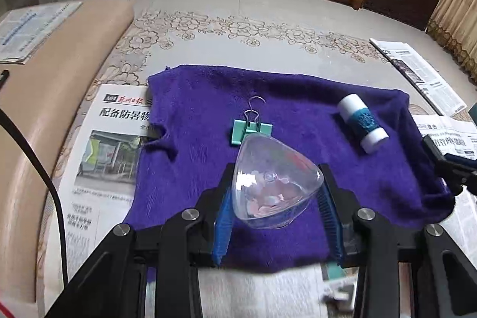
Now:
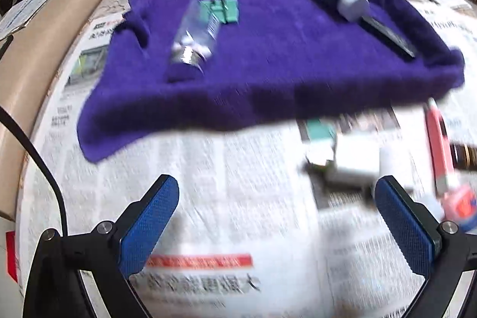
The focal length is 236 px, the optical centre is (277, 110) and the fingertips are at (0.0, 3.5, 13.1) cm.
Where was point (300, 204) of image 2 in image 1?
out of view
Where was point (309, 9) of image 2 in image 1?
[333, 134]
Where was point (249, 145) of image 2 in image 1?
[283, 285]
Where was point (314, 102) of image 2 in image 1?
[339, 258]
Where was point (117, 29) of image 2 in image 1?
[147, 148]
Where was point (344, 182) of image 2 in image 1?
[350, 310]
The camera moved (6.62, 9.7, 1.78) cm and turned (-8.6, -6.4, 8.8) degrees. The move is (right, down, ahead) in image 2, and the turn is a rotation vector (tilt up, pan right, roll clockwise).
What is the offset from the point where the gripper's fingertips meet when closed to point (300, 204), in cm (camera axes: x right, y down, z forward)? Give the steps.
Match in image 1: out of view, so can't triangulate
Depth by eye ~ 14.2 cm
Right of the camera ~ 1.5 cm
Down from the camera ~ 6.0 cm
Offset = (right, down, depth) - fingertips = (1.5, 6.0, 14.2) - (0.0, 3.5, 13.1) = (1.5, 2.5, 1.1) cm
Between the fingers? no
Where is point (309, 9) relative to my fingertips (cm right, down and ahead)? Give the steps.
Match in image 1: (333, 134)
Lens distortion: too large to triangulate
Depth by eye ~ 26.5 cm
Right of the camera ~ 3.9 cm
Down from the camera ~ -12.2 cm
Offset = (right, down, depth) - fingertips = (3.9, -12.2, 26.5) - (0.0, 3.5, 13.1) = (3.9, -15.7, 13.4) cm
Between the fingers? no
